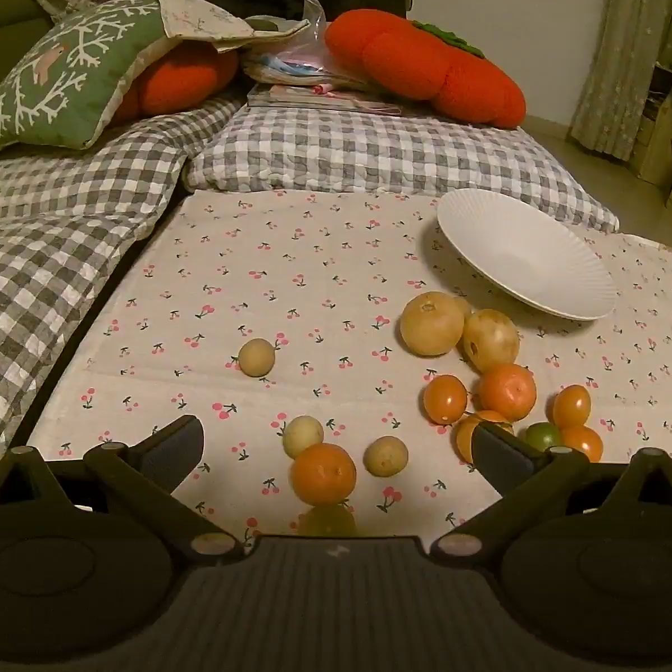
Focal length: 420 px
To pick up the orange round fruit located at (323, 470), how wide is it across? No need to be exact. Say it as you would aloud. four centimetres
Using depth, how far is the orange round fruit located at (323, 470) from the plate located at (526, 252)? No need to be exact. Say it as you would aloud. thirty-six centimetres
Find the distance between the small green lime located at (541, 434) and the camera. No need to be exact. Say it as you would aloud. twenty-six centimetres
In terms of distance to the camera, which is greater: the plate or the orange round fruit located at (323, 470)? the plate
